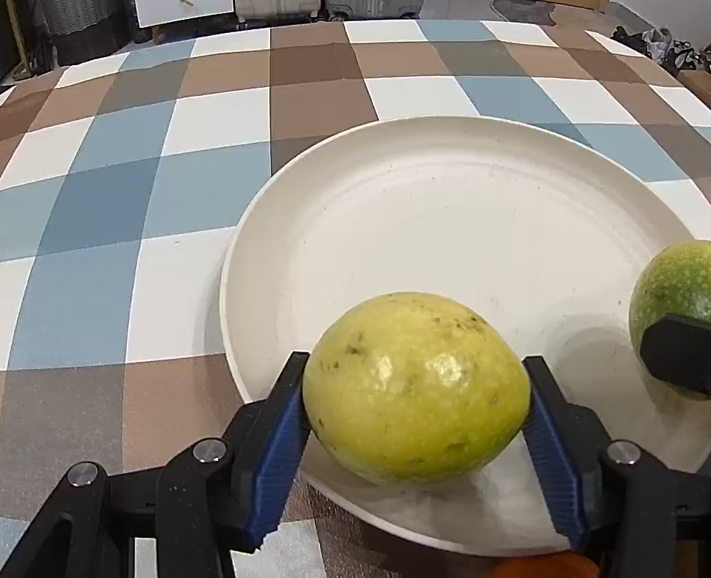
<question>I need to know: is the spot at pixel column 86, row 432 over 10 cm from the camera?</question>
<answer>yes</answer>
<question>Compute the depth of the yellow fruit @ column 416, row 389 in camera coordinates. Answer in cm. Digits only.</question>
<answer>9.5</answer>
<question>how far away is the white plate @ column 466, row 198 from the yellow fruit @ column 416, row 389
Answer in cm. Digits only.</question>
<answer>16.6</answer>
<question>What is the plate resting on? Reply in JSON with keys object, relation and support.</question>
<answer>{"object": "plate", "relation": "on", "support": "checked tablecloth"}</answer>
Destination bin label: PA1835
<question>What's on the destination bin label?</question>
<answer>PA1835</answer>
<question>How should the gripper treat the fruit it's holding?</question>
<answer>Grip it gently but firmly so the skin doesn't bruise and it doesn't slip.</answer>
<question>How far into the scene is the white plate @ column 466, row 198, counting from the camera? Answer in cm. Digits only.</question>
<answer>23.7</answer>
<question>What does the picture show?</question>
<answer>A black gripper with blue pads holds a yellow fruit over a pale plate on a checked tablecloth, with a greener fruit at the right edge.</answer>
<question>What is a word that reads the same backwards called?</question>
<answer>It is called a palindrome.</answer>
